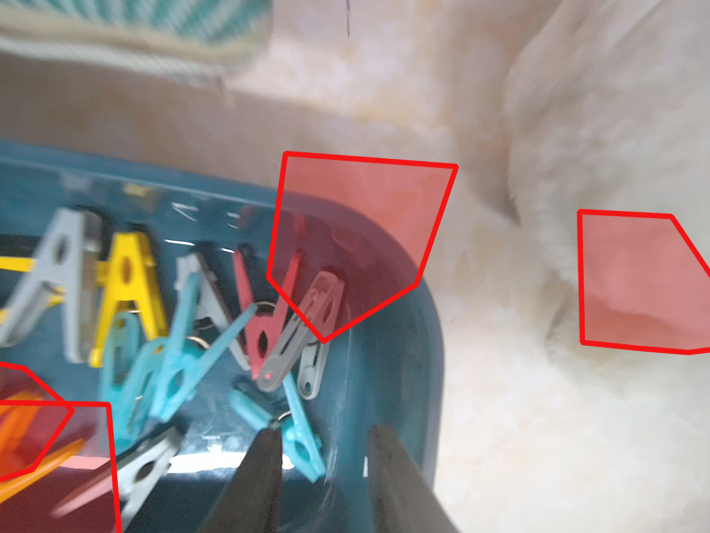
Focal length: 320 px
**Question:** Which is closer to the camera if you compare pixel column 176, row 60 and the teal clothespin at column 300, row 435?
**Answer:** Pixel column 176, row 60

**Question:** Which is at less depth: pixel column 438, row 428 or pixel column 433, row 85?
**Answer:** Pixel column 438, row 428

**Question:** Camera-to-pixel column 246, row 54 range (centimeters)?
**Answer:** Around 7.9 cm

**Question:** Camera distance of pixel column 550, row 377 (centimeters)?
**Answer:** Around 19.9 cm

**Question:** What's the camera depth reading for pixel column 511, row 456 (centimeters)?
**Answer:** Around 19.3 cm

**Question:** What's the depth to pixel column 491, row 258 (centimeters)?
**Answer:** Around 18.9 cm

